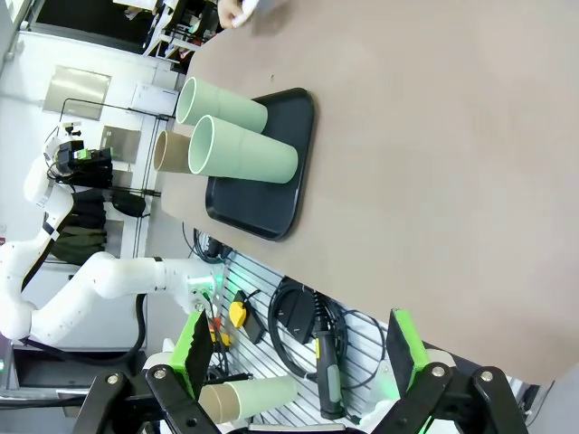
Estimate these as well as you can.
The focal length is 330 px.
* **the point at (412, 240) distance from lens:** 0.360 meters
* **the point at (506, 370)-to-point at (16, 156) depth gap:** 2.803 meters
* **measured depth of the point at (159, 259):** 0.956 meters
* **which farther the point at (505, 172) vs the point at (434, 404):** the point at (505, 172)
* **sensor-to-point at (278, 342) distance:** 0.746 meters
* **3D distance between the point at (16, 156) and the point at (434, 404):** 4.706 meters
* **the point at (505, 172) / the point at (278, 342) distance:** 0.623 meters
